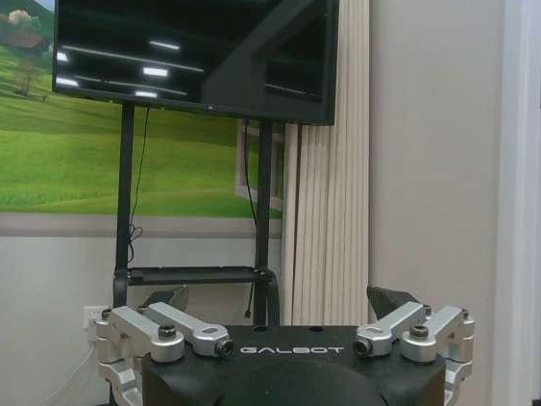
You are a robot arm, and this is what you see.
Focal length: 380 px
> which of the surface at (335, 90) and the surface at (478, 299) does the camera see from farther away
surface at (335, 90)
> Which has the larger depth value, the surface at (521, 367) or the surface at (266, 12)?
surface at (266, 12)
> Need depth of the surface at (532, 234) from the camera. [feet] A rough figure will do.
3
